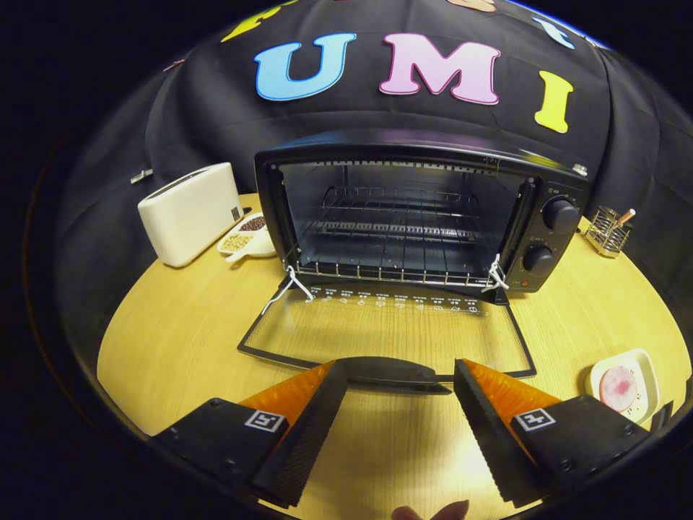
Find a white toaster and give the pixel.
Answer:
(190, 213)

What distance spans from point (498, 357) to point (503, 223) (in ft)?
0.562

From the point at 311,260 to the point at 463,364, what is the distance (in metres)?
0.241

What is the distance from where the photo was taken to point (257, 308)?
0.986 ft

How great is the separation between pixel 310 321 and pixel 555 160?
3.136 ft

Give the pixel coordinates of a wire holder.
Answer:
(608,230)

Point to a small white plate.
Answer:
[642,365]

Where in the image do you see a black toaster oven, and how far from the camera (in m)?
(543, 209), 0.165 m

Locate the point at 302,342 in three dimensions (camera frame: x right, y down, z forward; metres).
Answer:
(-0.054, 0.104, 0.248)

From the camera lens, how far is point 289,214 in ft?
0.858

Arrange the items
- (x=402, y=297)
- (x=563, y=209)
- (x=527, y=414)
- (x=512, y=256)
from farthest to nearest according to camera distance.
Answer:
(x=402, y=297) → (x=512, y=256) → (x=563, y=209) → (x=527, y=414)

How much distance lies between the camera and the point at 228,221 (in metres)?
0.479

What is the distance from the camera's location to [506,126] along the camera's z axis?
50.6 centimetres

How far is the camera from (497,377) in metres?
0.093

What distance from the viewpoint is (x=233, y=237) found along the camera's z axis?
1.460ft

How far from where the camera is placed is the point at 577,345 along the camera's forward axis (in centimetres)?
16.6

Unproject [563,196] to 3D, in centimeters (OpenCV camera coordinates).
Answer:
(20.1, -7.7, 14.7)

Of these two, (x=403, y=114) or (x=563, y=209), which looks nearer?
(x=563, y=209)

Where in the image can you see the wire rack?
(396, 223)

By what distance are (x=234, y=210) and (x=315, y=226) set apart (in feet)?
0.873

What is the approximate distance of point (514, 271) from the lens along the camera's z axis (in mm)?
222
